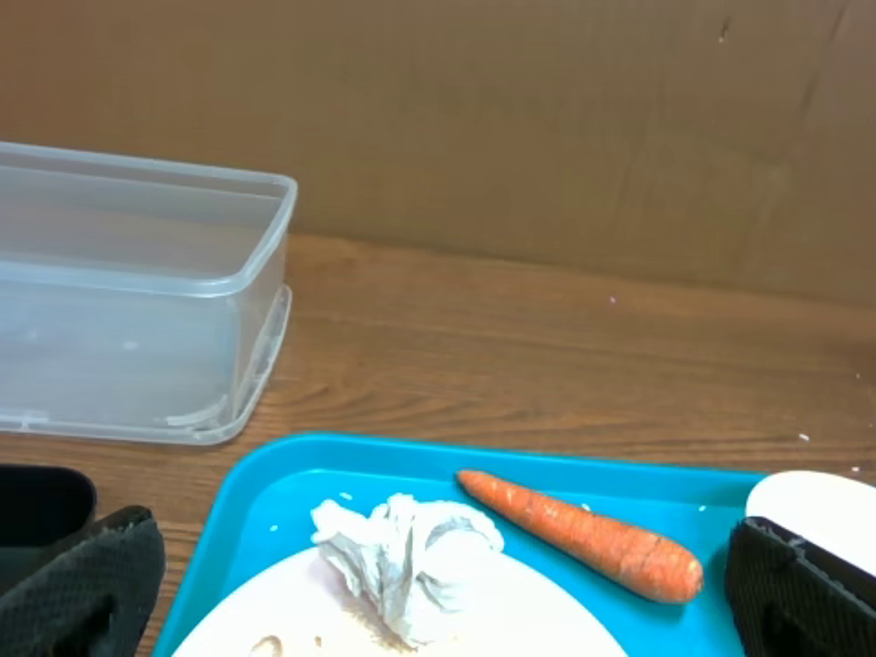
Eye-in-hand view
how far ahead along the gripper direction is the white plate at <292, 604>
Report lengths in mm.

100 millimeters

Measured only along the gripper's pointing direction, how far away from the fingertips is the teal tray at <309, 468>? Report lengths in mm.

186 millimeters

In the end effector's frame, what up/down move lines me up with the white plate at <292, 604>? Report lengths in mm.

140 millimeters down

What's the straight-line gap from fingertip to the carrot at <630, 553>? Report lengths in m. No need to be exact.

0.21 meters

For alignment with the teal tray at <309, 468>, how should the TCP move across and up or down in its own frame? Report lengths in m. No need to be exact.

0.07 meters to the left and 0.14 meters down

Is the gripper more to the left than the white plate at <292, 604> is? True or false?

false

